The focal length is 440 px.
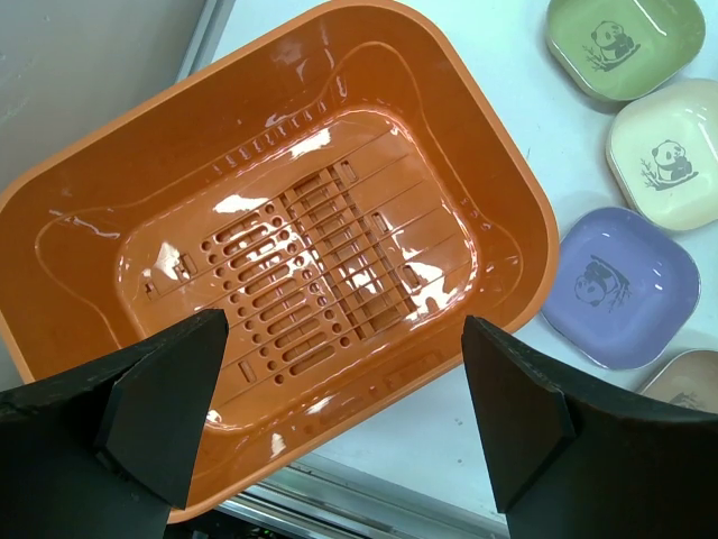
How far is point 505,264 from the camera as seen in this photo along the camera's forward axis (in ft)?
1.244

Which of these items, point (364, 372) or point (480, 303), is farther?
point (364, 372)

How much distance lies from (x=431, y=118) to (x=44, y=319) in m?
0.362

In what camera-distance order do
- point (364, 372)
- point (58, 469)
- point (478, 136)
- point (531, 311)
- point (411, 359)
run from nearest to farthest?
point (58, 469) → point (531, 311) → point (478, 136) → point (411, 359) → point (364, 372)

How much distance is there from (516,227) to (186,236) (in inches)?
12.77

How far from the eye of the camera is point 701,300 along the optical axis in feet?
1.508

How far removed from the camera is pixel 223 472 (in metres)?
0.335

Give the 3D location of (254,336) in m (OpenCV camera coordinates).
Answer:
(-0.108, 0.064, 0.454)

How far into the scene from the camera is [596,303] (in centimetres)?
46.2

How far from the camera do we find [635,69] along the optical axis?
47.8 cm

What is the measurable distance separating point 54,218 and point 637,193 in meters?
0.561

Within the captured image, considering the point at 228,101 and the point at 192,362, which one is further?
the point at 228,101

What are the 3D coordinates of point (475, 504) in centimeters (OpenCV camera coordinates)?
(12.0, 23.8, 45.1)

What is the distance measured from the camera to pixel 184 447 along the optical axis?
0.386ft

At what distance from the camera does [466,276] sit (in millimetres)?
447

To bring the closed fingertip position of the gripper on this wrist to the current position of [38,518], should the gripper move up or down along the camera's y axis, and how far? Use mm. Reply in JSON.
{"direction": "down", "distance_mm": 22}

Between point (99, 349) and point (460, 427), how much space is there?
356mm

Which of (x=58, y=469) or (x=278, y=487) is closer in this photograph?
(x=58, y=469)

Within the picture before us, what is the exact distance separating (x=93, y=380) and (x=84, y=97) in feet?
1.433

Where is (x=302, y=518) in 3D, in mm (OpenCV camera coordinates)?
(-59, 253, 453)

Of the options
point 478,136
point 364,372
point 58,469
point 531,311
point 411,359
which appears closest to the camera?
point 58,469

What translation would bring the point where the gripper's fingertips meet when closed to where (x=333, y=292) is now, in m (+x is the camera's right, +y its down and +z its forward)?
(-0.020, 0.003, 0.305)

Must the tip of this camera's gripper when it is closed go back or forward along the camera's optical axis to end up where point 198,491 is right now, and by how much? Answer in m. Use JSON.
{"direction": "forward", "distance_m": 0.171}

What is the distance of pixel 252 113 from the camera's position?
0.388 meters

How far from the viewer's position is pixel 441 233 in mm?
452

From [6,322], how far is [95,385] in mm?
299

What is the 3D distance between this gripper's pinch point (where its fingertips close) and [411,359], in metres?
0.234
